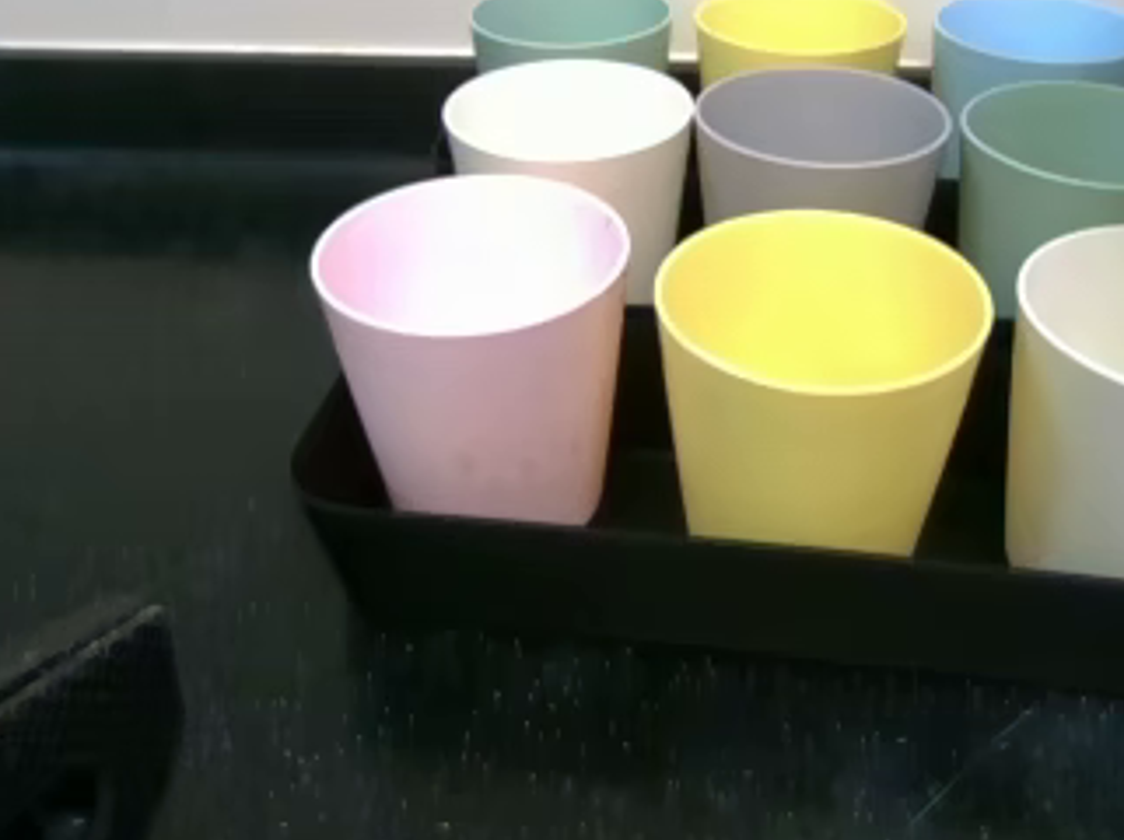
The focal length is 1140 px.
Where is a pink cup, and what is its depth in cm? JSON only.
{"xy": [467, 267], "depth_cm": 33.9}
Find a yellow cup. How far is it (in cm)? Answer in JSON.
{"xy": [828, 313], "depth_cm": 32.2}
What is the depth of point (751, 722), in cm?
27.4
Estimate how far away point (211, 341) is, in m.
0.419
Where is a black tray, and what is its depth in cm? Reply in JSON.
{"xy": [618, 579], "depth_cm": 28.3}
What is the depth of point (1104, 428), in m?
0.258
